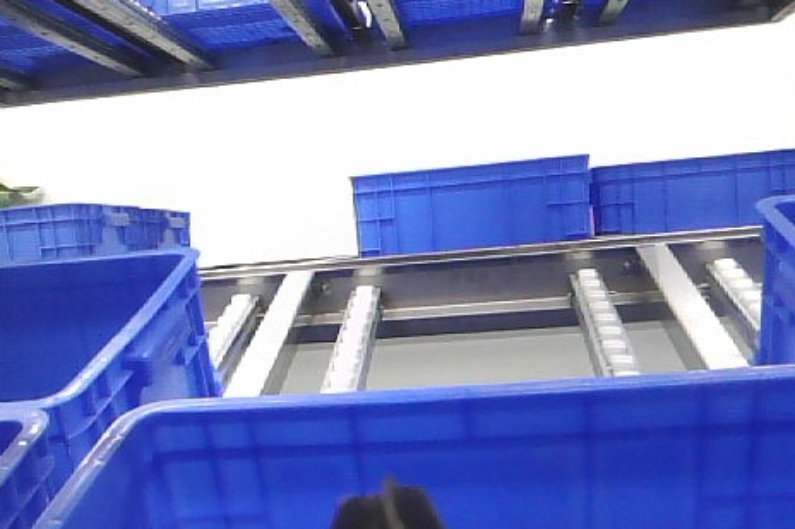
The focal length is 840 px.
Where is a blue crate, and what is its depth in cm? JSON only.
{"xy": [526, 201], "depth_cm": 156.9}
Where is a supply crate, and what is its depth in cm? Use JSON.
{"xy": [60, 363], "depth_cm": 89.9}
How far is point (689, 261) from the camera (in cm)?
114.4
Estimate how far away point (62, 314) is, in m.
0.878
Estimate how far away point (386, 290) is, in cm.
120.9
